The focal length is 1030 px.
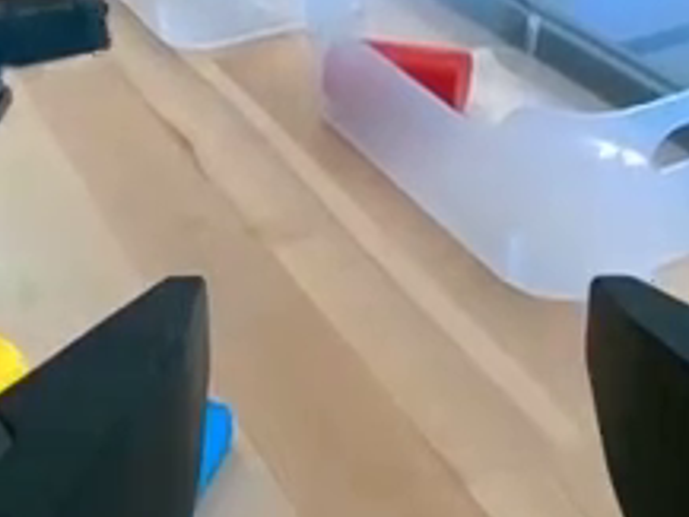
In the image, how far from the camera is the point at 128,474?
78mm

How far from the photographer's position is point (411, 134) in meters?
0.405

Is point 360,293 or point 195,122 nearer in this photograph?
point 360,293

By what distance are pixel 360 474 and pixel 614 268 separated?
0.127 meters

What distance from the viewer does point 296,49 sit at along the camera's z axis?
53.7cm

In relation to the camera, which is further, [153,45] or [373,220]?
[153,45]

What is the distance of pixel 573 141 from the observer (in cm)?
33.1

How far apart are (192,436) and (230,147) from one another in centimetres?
36.4

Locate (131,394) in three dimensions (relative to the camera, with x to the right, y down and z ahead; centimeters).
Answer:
(-1.6, 1.0, 7.8)

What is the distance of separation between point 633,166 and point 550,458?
0.326 feet

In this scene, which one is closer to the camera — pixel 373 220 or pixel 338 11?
pixel 373 220

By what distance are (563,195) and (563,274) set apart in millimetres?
36

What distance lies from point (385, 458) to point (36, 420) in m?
0.252

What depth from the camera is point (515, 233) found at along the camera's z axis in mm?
366

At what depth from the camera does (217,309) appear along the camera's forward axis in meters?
0.371

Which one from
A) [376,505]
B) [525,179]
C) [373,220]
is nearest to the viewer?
[376,505]

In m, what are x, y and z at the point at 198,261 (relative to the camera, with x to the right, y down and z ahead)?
(-0.056, 0.001, 0.393)

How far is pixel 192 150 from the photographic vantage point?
1.497 feet

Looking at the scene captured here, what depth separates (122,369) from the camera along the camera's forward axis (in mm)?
82

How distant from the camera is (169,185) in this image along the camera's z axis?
1.418 ft

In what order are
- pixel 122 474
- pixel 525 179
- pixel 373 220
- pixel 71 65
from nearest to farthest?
pixel 122 474, pixel 525 179, pixel 373 220, pixel 71 65

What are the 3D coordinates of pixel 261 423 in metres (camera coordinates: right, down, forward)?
(-0.026, 0.051, 0.327)

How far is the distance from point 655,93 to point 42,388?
425mm
